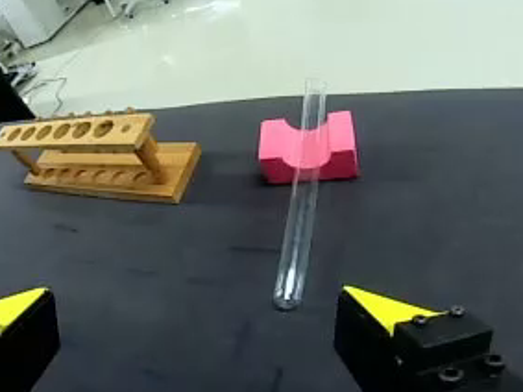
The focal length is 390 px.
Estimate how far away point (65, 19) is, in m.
3.79
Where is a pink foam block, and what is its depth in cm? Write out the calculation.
Position in the image: (281, 143)
Opposite edges: (260, 151), (354, 144)
Size in the image = sqrt((354 - 260)**2 + (151 - 144)**2) = 94 px
Actual size ~ 7.7 cm
Distance from the camera = focal length * actual size / size in the image = 390 * 7.7 / 94 = 31.9 cm
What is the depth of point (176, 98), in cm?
202.6
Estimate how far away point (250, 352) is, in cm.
24.6
